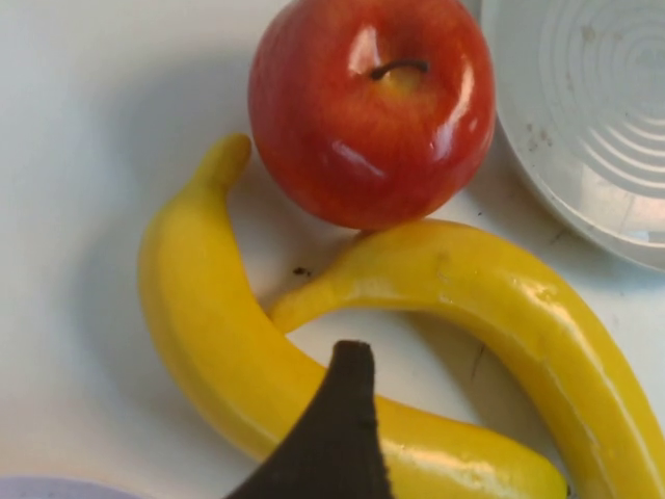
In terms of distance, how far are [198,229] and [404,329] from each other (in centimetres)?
9.3

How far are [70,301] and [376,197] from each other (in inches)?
4.64

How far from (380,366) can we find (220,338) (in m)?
0.077

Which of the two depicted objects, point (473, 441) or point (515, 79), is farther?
point (515, 79)

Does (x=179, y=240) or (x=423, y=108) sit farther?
(x=179, y=240)

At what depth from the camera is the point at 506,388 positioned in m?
0.255

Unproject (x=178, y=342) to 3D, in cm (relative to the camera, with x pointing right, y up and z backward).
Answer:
(-4.6, -2.4, -19.3)

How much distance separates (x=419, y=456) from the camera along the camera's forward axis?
20.4 cm

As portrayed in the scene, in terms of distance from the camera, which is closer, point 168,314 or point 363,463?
point 363,463

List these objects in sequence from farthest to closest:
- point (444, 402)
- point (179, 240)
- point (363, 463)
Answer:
point (444, 402) → point (179, 240) → point (363, 463)

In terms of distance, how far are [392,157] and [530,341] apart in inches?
3.62

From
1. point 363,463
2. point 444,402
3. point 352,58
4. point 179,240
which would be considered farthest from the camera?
point 444,402

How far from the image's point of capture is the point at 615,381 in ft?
0.736

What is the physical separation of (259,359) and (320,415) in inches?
4.28

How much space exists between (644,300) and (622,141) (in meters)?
0.072

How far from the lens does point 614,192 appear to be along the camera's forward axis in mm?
279

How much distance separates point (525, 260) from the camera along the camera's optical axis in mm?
222

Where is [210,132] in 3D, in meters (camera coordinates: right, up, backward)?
(-0.046, 0.051, -0.244)

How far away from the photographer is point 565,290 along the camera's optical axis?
0.740 ft

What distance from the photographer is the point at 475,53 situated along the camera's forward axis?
7.01 inches

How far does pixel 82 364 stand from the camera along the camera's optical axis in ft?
0.730

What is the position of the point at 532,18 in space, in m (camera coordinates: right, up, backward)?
(0.092, 0.111, -0.289)

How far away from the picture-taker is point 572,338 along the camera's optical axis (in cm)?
22.2
